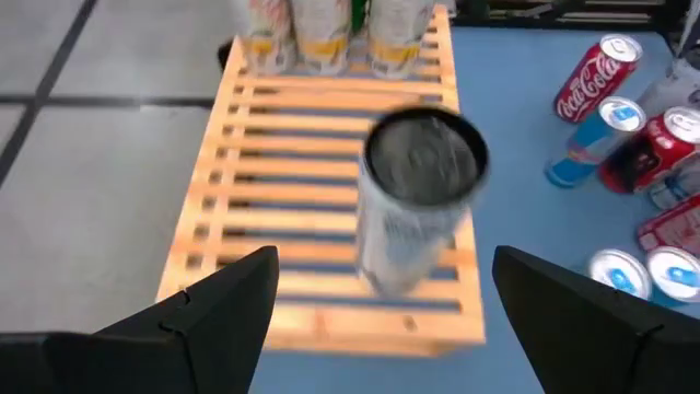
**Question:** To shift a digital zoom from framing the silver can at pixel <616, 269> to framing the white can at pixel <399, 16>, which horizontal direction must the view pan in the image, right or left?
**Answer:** Left

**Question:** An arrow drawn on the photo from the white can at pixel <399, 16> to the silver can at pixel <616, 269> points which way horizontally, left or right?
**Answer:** Right

